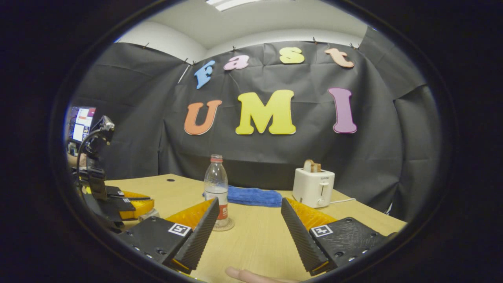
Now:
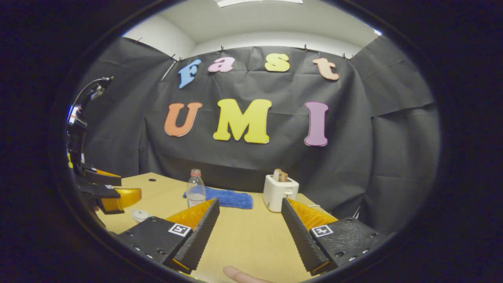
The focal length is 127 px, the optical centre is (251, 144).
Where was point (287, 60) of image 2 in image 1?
[300, 53]
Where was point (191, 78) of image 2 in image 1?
[208, 78]
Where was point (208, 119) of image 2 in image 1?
[230, 114]
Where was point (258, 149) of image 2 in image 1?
[284, 141]
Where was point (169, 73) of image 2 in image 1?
[185, 76]
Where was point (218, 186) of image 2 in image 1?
[243, 184]
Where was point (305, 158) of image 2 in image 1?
[336, 147]
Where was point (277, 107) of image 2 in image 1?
[299, 96]
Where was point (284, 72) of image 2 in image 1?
[300, 63]
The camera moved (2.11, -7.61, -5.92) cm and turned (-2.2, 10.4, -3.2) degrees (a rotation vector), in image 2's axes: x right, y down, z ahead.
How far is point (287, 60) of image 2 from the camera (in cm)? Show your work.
Same point in image 1: (300, 53)
Lens distortion: too large to triangulate
Estimated depth ≈ 84.1 cm
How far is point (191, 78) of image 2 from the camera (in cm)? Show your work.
Same point in image 1: (208, 78)
Lens distortion: too large to triangulate
Estimated depth ≈ 101.1 cm
